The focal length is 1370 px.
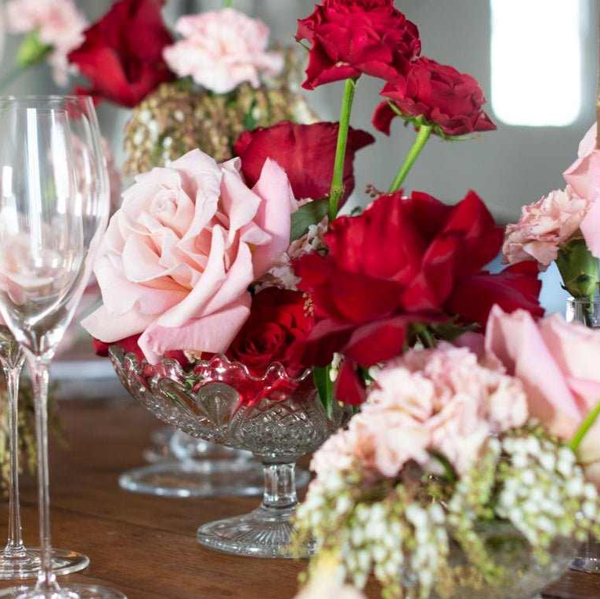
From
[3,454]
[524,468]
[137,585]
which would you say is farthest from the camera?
[3,454]

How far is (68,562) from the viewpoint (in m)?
0.90

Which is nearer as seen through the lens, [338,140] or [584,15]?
[338,140]

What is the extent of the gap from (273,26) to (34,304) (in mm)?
6954

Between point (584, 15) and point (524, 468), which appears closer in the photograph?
point (524, 468)

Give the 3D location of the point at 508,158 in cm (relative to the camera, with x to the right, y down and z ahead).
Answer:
(148, -100, 968)

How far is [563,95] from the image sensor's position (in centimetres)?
956

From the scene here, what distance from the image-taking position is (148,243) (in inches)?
33.4

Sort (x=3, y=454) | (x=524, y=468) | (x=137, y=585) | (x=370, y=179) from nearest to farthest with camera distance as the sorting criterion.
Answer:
(x=524, y=468) < (x=137, y=585) < (x=3, y=454) < (x=370, y=179)

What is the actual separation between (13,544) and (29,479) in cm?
30

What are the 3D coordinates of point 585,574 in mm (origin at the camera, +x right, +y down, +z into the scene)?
(177, 170, 852)

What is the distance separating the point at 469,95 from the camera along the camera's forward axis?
821 mm

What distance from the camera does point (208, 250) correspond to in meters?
0.85

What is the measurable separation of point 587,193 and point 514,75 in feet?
29.1

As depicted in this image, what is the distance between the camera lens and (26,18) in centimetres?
143

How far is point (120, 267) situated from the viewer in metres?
0.85

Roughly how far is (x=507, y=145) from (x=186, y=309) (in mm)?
9005

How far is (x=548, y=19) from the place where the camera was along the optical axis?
31.1ft

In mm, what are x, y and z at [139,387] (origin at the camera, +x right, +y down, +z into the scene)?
(-108, 59, 931)

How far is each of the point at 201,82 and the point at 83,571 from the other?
49 cm

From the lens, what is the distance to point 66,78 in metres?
1.44

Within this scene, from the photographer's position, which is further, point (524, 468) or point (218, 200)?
point (218, 200)

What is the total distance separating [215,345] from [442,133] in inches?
7.5
